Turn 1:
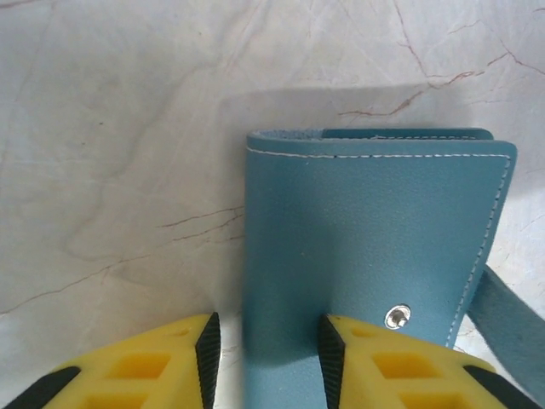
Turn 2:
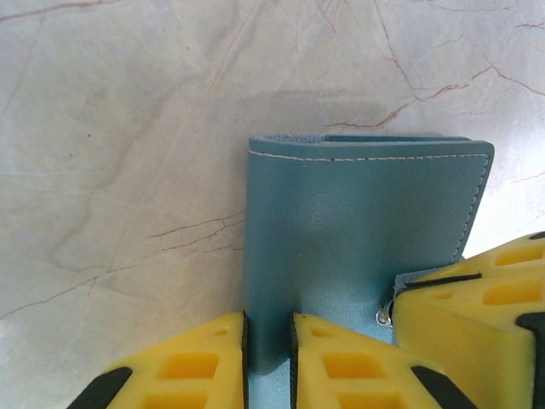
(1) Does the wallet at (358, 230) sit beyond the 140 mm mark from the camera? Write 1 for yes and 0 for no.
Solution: 0
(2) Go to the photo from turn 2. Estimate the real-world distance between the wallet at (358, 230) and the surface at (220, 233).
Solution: As the crow flies, the wallet at (358, 230) to the surface at (220, 233) is 35 mm.
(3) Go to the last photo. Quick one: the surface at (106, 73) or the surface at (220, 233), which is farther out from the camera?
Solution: Between the surface at (220, 233) and the surface at (106, 73), the object deeper in the scene is the surface at (220, 233).
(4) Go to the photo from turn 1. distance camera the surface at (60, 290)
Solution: From where the picture was taken, the surface at (60, 290) is about 73 mm away.
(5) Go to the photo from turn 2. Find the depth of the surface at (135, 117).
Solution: Seen from the camera, the surface at (135, 117) lies at a depth of 69 mm.
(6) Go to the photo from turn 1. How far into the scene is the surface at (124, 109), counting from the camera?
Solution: The distance between the lens and the surface at (124, 109) is 67 mm.
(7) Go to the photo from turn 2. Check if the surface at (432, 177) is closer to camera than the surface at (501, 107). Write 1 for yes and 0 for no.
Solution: 1
